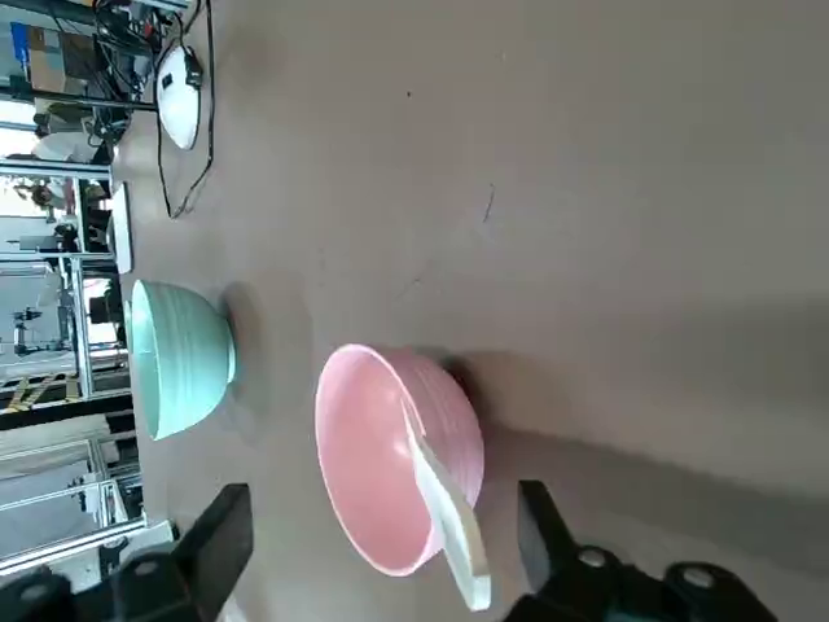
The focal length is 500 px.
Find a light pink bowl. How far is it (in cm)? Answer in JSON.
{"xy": [378, 504], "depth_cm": 29.5}
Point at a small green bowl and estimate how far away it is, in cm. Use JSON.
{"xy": [183, 350], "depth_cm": 55.3}
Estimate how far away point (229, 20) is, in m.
0.555
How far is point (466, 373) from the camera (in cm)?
27.9
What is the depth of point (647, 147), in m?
0.186
